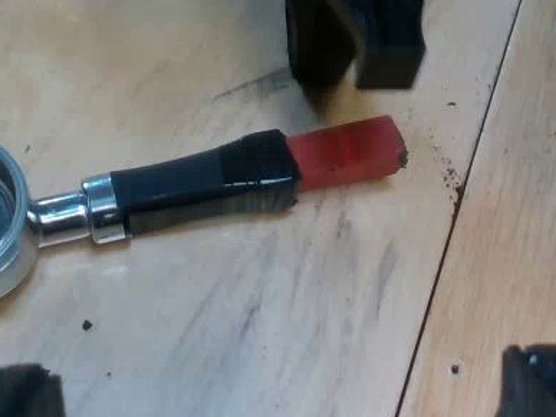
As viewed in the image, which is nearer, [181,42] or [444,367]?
[444,367]

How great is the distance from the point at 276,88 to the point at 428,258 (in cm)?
10.4

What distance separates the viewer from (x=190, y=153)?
0.369 m

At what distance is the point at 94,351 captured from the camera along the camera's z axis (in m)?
0.317

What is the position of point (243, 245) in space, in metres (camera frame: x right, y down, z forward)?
(-0.014, 0.015, 0.349)

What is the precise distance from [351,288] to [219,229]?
5.8 cm

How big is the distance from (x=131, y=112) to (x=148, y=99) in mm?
10

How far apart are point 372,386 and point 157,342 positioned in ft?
0.269

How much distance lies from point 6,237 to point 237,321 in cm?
9.1

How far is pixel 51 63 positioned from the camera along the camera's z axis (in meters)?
0.384

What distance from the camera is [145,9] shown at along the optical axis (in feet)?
1.340

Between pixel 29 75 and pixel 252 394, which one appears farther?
pixel 29 75

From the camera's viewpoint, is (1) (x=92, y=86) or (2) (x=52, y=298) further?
(1) (x=92, y=86)

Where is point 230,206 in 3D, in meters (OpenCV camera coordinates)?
(-0.019, -0.001, 0.342)

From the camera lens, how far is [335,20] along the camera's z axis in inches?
13.24

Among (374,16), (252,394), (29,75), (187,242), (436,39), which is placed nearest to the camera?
(374,16)

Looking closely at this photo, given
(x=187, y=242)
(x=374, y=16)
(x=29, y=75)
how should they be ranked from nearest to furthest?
(x=374, y=16) → (x=187, y=242) → (x=29, y=75)

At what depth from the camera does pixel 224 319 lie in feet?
1.086

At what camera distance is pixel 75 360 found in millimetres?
315

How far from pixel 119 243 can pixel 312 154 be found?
8.4cm

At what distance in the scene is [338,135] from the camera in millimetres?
353

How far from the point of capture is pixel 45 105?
0.372 metres

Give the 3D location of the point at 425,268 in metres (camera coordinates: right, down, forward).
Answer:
(0.060, 0.024, 0.355)
